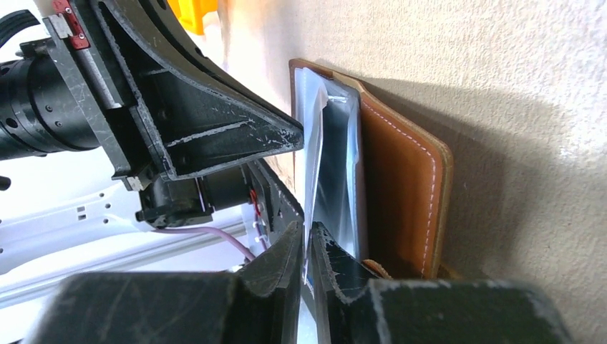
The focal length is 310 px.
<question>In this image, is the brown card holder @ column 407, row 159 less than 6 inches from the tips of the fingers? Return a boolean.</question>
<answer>True</answer>
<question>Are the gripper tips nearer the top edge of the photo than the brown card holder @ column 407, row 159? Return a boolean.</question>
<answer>False</answer>
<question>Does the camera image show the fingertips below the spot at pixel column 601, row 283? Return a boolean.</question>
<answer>False</answer>
